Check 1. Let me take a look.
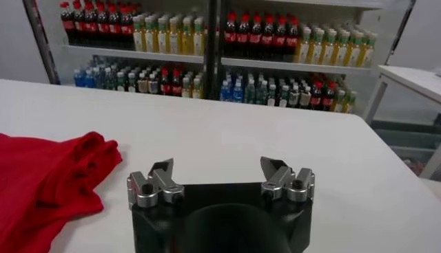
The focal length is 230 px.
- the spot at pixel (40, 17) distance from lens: 1.27 meters
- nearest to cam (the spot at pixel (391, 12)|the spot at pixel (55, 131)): The spot at pixel (55, 131)
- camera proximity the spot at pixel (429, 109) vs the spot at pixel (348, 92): The spot at pixel (348, 92)
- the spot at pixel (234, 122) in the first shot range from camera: 0.56 meters
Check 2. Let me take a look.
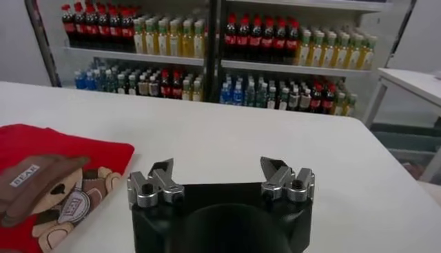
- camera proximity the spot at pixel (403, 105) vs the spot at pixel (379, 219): The spot at pixel (379, 219)
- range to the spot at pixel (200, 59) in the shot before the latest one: 1.37 meters
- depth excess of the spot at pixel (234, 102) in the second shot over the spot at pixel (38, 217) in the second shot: 1.20 meters
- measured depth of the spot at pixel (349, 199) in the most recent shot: 0.37 meters
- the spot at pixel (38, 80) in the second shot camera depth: 2.21 meters
